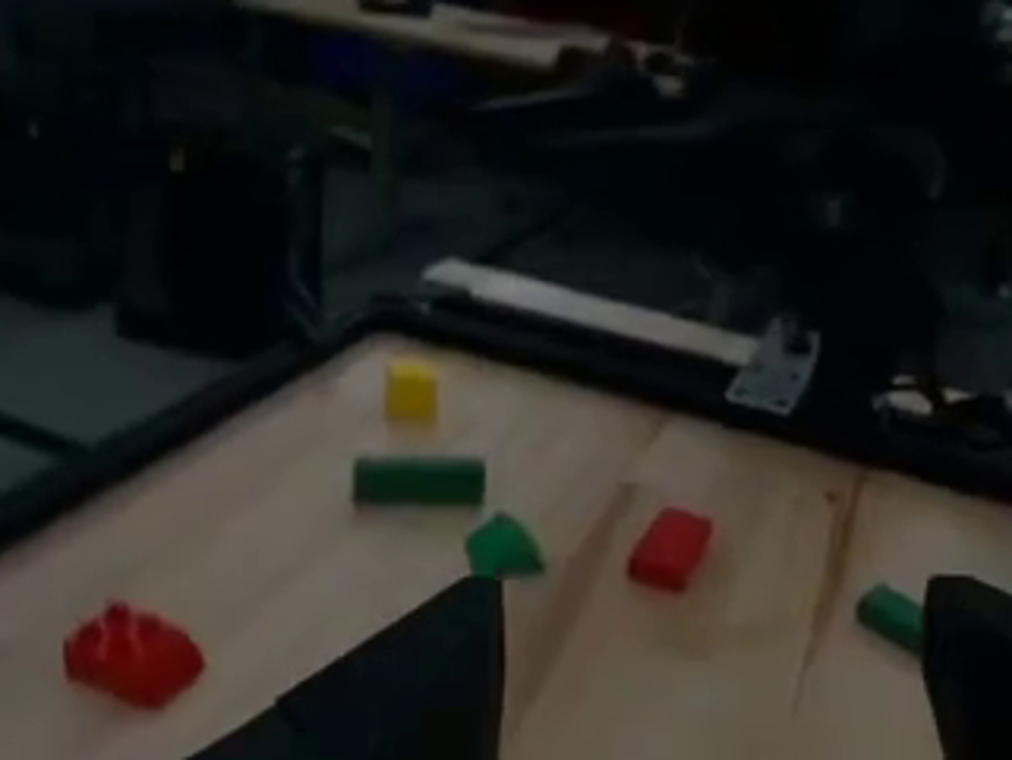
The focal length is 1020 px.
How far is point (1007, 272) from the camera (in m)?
3.14
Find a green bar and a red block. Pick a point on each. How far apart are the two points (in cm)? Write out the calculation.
Green bar: pixel (392, 477), depth ≈ 58.9 cm
Red block: pixel (666, 553), depth ≈ 57.0 cm
Gap across the image ≈ 16.3 cm
Depth gap = 58.9 − 57.0 = 1.9 cm
Straight-line distance = √(gap across the image² + depth gap²) = √(16.3² + 1.9²) = 16.4 cm
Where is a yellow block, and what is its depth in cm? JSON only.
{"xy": [414, 380], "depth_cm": 68.8}
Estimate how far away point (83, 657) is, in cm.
43.1
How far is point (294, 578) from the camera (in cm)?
52.5
